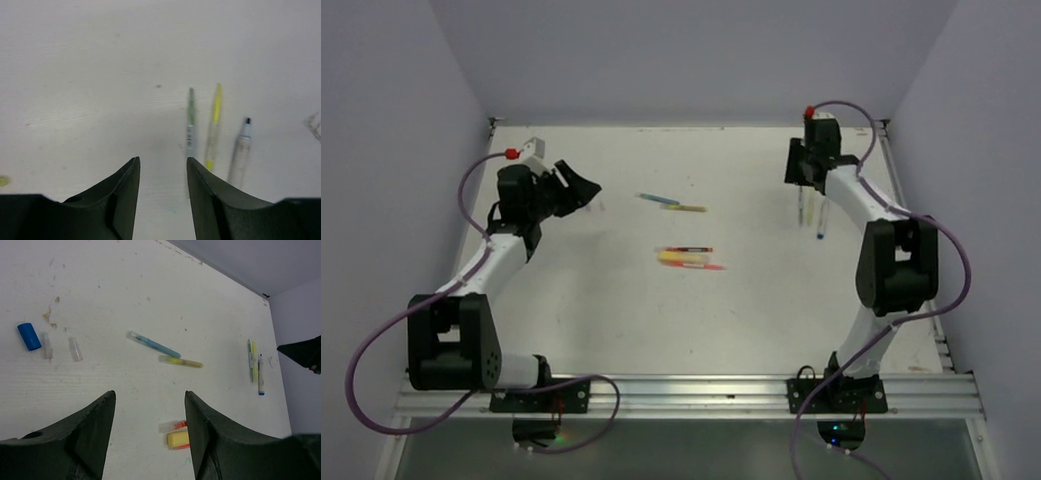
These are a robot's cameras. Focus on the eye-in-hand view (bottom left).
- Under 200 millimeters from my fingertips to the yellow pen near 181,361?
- Nope.
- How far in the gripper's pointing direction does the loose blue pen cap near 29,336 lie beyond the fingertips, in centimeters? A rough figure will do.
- 9 centimeters.
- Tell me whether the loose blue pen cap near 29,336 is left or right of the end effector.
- Left.
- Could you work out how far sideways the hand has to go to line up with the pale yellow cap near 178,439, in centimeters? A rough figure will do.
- 3 centimeters right.
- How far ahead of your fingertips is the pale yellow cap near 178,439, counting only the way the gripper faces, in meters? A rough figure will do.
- 0.04 meters.
